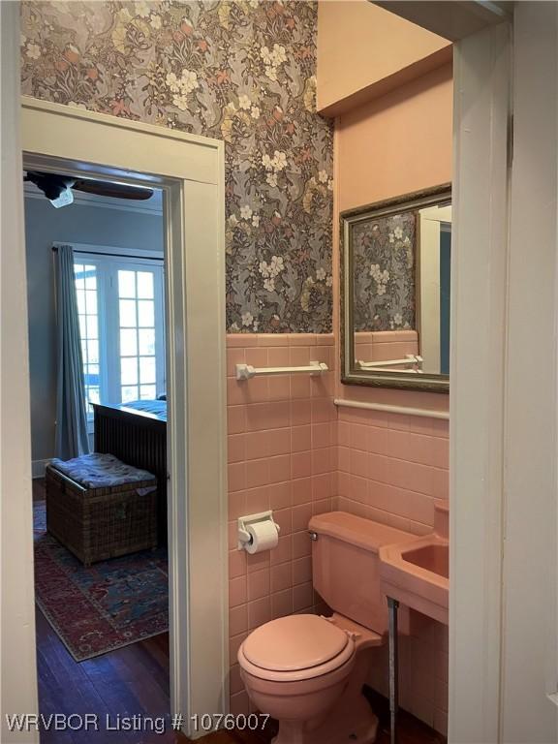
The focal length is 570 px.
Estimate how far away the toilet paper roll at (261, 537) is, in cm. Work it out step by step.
Edge pixels: (262, 520), (262, 552)
Physical size ≈ 12.0 cm
Size in the image = 552 − 520 = 32 px
Distance = focal length × physical size / size in the image = 570 × 12.0 / 32 = 213.8 cm
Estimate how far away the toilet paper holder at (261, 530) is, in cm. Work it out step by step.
Edge pixels: (258, 513), (258, 553)
Physical size ≈ 15.5 cm
Size in the image = 553 − 513 = 40 px
Distance = focal length × physical size / size in the image = 570 × 15.5 / 40 = 220.9 cm
